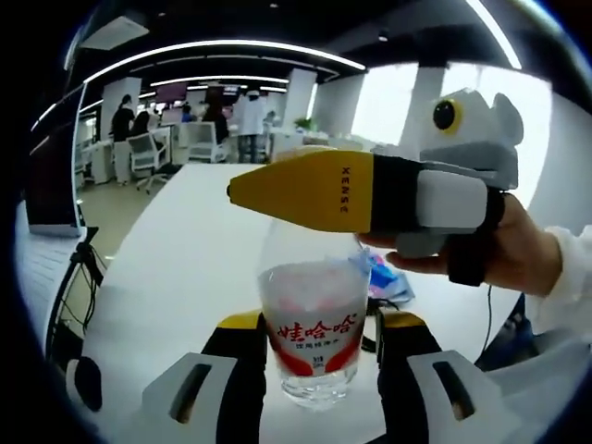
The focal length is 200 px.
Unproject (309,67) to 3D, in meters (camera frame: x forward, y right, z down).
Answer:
(3.986, -0.134, -4.292)

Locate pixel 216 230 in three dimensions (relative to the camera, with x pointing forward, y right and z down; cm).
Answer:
(47.6, -25.8, 0.7)

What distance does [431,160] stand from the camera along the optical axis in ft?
0.401

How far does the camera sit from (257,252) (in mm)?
444

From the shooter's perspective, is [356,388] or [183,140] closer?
[356,388]

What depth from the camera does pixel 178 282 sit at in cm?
31.1

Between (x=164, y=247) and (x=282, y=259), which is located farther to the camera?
(x=164, y=247)

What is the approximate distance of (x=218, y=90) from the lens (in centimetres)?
226.4

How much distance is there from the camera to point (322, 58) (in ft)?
11.201

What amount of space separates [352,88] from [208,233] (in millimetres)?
4948

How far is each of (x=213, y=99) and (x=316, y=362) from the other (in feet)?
10.945

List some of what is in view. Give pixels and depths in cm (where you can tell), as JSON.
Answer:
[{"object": "clear water bottle", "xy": [316, 342]}, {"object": "white worktop", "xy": [176, 277], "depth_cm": 31.8}]

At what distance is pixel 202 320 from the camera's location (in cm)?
26.5

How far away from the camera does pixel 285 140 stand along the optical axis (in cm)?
291.7

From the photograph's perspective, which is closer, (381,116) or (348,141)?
(348,141)

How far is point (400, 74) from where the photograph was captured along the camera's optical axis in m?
2.498

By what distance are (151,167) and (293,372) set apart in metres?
3.028

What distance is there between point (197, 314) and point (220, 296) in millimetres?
60
